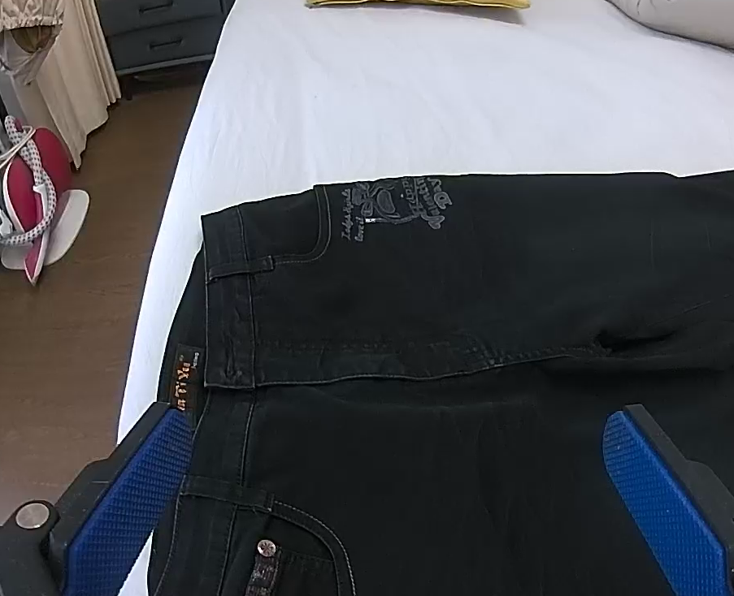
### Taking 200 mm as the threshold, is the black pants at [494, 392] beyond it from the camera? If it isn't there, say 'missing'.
yes

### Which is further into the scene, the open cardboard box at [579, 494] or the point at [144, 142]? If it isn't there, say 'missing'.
missing

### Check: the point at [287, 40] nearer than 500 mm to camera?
no

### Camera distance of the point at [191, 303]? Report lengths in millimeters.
about 484 mm

